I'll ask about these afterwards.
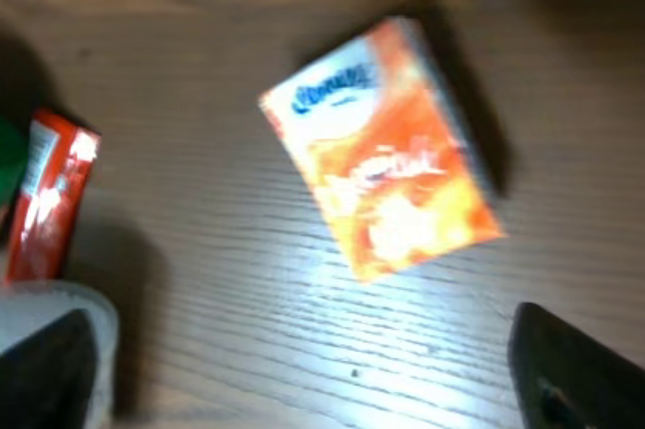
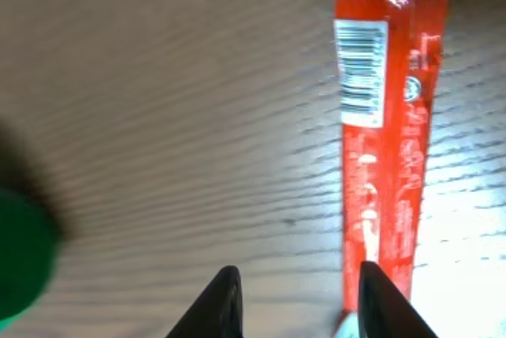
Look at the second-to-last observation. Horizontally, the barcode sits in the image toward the left.
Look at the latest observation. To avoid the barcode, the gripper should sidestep left.
